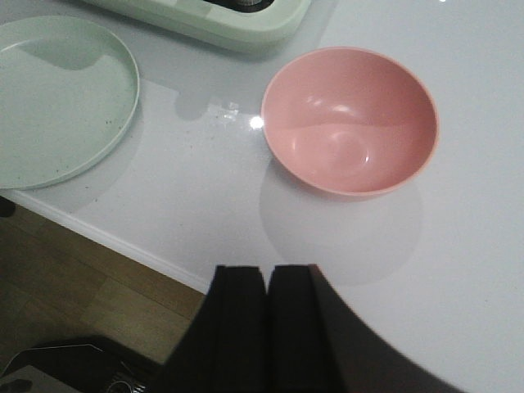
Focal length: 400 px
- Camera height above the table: 31.3cm
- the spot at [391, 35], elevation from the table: 0.0cm
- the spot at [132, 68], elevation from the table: 1.7cm
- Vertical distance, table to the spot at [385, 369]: 23.7cm
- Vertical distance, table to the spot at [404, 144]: 2.2cm
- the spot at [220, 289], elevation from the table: 21.2cm
